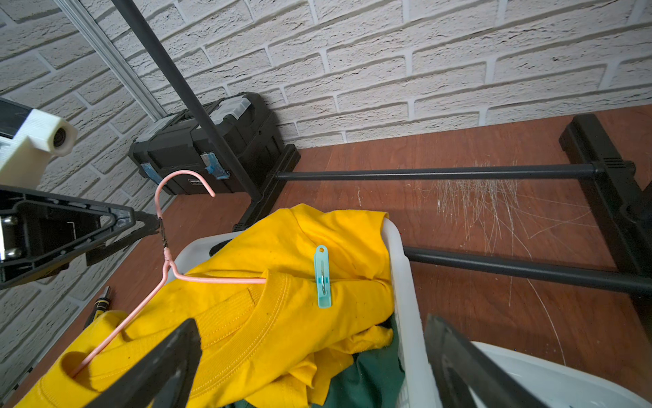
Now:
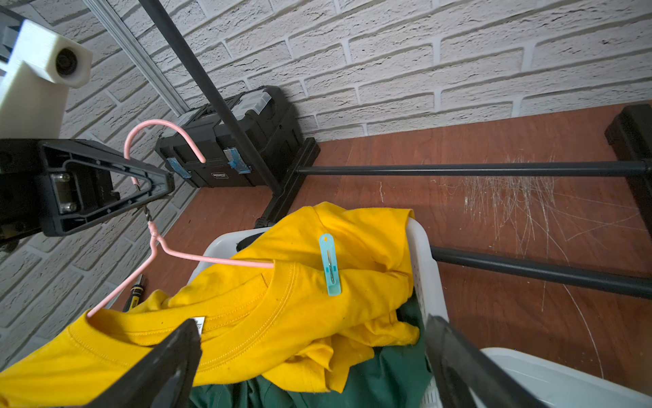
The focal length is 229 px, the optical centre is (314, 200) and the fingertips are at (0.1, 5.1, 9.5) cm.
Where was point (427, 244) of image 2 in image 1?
[400, 245]
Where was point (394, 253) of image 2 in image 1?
[375, 260]
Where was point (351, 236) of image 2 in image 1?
[331, 242]
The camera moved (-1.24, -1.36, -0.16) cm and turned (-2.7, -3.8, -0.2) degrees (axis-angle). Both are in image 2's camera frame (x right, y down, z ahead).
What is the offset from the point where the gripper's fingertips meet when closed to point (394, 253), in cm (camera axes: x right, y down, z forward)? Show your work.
Match in image 1: (375, 260)
Lens distortion: small
Without the rotation = (375, 260) rotated by (2.7, 3.8, 0.2) degrees = (391, 250)
Shift in x = 391 - 394 = -3 px, too small to triangulate
Depth: about 26.8 cm
Right of the camera: about 9.4 cm
Down from the camera: about 5.8 cm
Offset = (right, down, depth) - fingertips = (9.4, 5.8, 26.8) - (0.1, 5.1, 9.5) = (9.3, 0.7, 17.3) cm
If I closed now, would that point be between the fingertips? no
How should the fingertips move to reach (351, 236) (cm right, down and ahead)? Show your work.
Match in image 1: (331, 242)
Lens distortion: small
Without the rotation = (331, 242) rotated by (2.7, 3.8, 0.2) degrees = (346, 231)
Shift in x = 346 - 351 = -5 px, too small to triangulate
Depth: about 28.7 cm
Right of the camera: about 4.6 cm
Down from the camera: about 4.2 cm
Offset = (right, down, depth) - fingertips = (4.6, 4.2, 28.7) - (0.1, 5.1, 9.5) = (4.5, -0.9, 19.2) cm
If I closed now, would that point be between the fingertips? no
